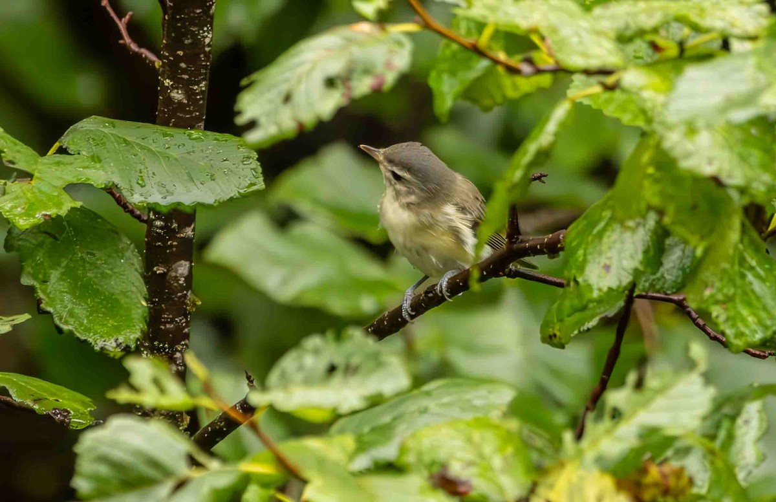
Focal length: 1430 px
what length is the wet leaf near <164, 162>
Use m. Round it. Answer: 0.10 m, roughly.
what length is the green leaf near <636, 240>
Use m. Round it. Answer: 0.09 m, roughly.
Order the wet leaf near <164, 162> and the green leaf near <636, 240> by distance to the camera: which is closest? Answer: That would be the green leaf.
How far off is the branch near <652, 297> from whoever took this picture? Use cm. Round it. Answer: It's roughly 70 cm from the lens.
